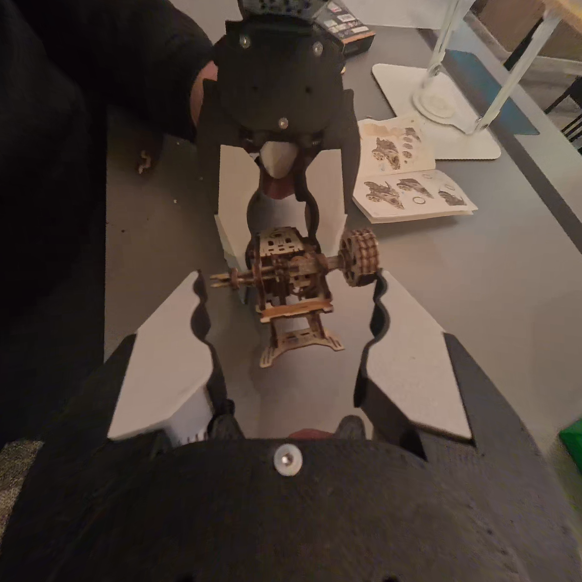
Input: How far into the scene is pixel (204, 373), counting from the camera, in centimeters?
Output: 7.1 centimeters
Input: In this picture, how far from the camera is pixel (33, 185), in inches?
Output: 6.9 inches
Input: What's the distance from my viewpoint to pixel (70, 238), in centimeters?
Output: 21.0 centimeters
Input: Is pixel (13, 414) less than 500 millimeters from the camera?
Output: yes
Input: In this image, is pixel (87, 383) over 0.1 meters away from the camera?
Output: no
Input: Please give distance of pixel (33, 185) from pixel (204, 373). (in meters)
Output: 0.213 meters
